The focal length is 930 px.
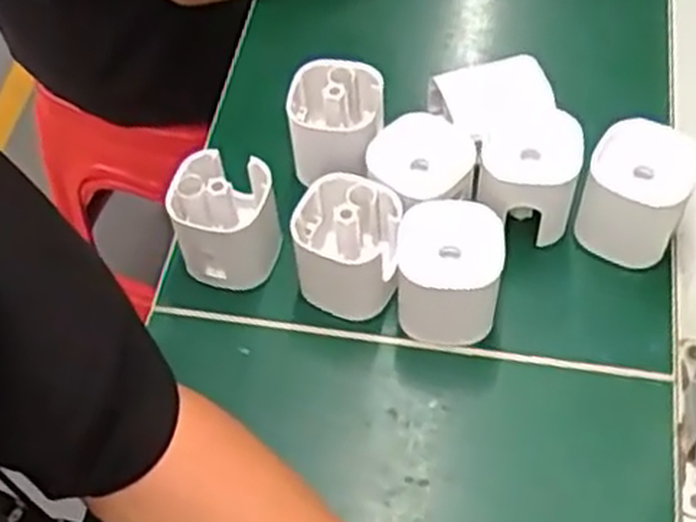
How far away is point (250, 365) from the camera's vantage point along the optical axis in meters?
0.53

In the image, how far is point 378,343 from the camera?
53.7cm

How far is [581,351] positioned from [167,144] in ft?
1.98

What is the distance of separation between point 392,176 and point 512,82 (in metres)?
0.10

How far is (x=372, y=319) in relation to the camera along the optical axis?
53.7 cm

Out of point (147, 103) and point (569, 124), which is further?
point (147, 103)

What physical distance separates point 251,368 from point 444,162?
0.16m

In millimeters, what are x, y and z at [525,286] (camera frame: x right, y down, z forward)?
(106, 15, 562)

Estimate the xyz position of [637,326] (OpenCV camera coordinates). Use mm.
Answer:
(164, 37, 535)

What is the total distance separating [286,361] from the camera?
53.6cm

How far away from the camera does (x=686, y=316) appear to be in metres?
0.54

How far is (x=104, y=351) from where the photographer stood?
0.39m

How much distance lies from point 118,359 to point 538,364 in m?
0.24

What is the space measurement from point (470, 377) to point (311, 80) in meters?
0.21

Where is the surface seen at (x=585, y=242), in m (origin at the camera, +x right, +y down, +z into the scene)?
(0.141, -0.011, 0.559)

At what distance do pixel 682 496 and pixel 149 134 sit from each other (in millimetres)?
701

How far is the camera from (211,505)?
410 mm

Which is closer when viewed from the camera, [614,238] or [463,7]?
[614,238]

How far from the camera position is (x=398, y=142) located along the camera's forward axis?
0.54 metres

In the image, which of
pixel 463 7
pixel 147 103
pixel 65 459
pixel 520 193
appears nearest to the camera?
pixel 65 459

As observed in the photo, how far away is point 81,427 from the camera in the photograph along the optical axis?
37.4 centimetres

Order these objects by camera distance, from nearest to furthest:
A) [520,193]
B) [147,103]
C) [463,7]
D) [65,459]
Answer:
1. [65,459]
2. [520,193]
3. [463,7]
4. [147,103]

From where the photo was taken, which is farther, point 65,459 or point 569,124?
point 569,124
